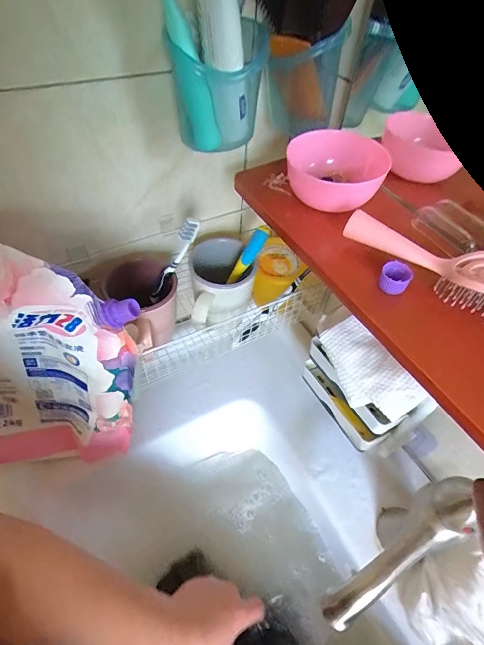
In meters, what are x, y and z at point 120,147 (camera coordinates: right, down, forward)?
(-0.120, -0.173, 0.363)

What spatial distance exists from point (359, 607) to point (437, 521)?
0.097 meters

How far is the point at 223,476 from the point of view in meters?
0.526

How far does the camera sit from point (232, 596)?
398mm

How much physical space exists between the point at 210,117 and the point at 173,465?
429 millimetres

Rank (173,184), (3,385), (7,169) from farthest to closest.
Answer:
(173,184)
(3,385)
(7,169)

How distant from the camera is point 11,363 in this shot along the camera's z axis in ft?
1.140

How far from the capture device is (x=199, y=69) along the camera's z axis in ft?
0.955

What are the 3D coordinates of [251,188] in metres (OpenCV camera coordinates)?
(0.009, -0.127, 0.347)

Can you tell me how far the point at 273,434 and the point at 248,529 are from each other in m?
0.132

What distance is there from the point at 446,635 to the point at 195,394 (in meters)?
0.371

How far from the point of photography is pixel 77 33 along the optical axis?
265mm

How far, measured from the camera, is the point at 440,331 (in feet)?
0.832

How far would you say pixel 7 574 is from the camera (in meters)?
0.268

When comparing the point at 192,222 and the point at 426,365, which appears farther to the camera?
the point at 192,222

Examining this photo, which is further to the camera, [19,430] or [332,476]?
[332,476]

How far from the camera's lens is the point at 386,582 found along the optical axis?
0.971 ft

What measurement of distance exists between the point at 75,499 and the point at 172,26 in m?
0.503

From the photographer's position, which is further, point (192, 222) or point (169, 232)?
point (169, 232)

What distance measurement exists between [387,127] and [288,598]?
53.5 cm

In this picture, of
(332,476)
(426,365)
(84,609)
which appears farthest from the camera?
(332,476)

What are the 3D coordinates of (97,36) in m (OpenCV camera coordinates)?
(-0.122, -0.240, 0.308)

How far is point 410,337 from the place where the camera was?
0.264m
